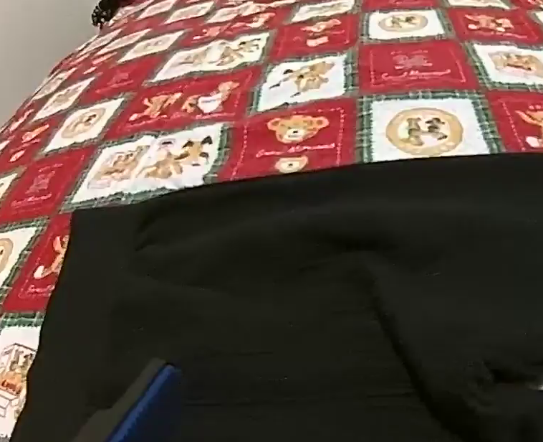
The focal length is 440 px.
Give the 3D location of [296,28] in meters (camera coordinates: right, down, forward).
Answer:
(0.021, -0.214, 0.456)

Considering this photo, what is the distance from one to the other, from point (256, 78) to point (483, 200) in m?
0.251

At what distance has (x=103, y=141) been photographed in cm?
39.5

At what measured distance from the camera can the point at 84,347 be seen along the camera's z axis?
20.7cm

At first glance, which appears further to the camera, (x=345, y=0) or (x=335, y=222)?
(x=345, y=0)

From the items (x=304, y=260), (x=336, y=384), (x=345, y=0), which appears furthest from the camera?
(x=345, y=0)

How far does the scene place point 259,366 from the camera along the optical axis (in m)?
0.175

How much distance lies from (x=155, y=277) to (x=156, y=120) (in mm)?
206

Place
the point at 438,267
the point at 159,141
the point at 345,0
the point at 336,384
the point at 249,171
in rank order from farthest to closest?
the point at 345,0
the point at 159,141
the point at 249,171
the point at 438,267
the point at 336,384

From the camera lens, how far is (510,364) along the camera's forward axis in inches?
5.51

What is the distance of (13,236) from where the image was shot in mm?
326

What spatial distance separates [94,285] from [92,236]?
4.5cm

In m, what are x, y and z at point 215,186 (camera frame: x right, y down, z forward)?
(-0.036, -0.021, 0.277)

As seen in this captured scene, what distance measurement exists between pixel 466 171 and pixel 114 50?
58.0cm

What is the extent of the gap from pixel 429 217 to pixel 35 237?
0.952 ft

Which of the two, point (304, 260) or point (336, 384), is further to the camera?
point (304, 260)

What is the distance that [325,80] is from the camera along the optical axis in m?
0.347

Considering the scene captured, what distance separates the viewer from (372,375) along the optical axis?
15.9cm

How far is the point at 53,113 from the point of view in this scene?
502 mm

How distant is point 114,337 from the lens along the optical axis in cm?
20.8

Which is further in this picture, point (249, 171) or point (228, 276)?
point (249, 171)

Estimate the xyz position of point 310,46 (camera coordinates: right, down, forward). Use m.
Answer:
(0.033, -0.170, 0.405)

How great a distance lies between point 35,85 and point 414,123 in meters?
1.685
